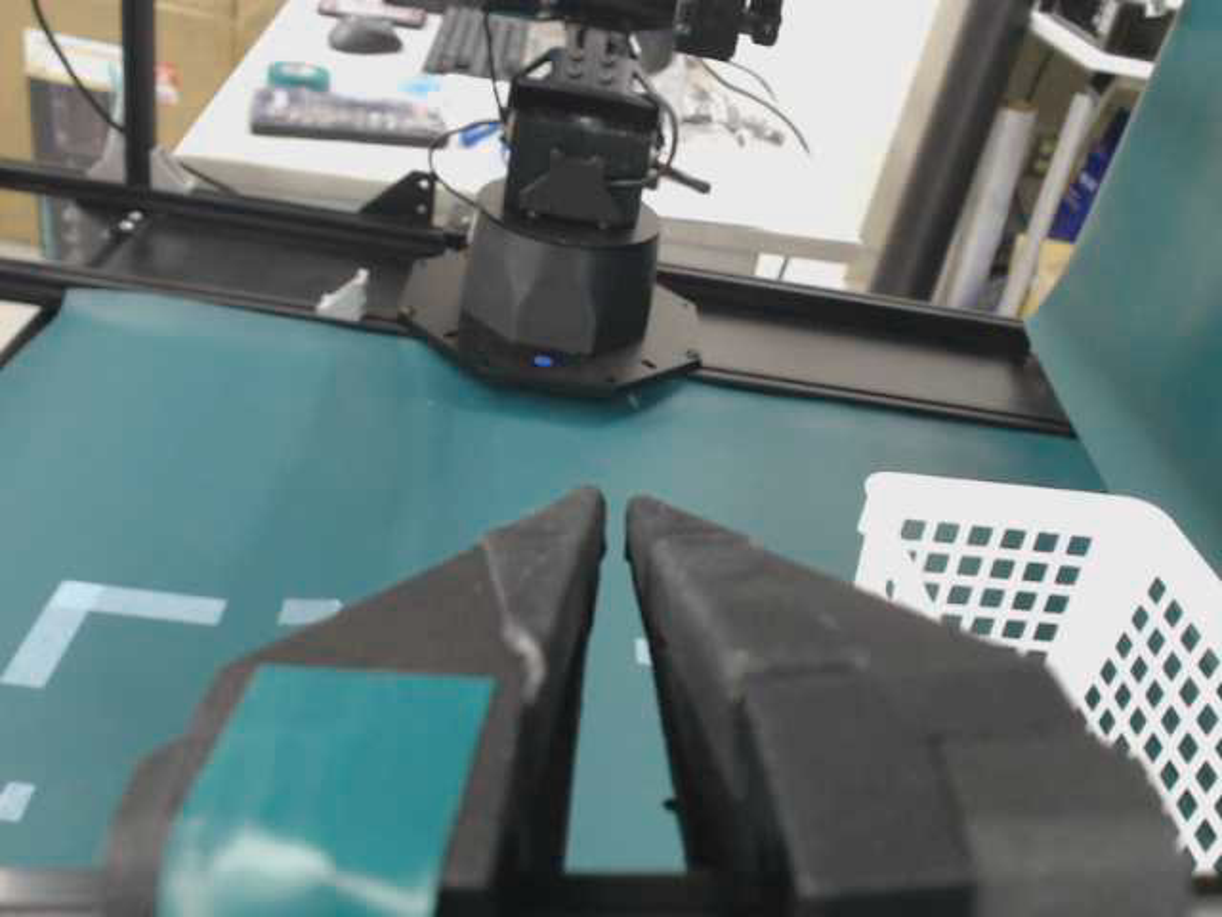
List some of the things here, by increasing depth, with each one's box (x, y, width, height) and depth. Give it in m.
1. white plastic basket: [855, 474, 367, 401]; 0.552 m
2. black computer mouse: [328, 17, 75, 36]; 1.598 m

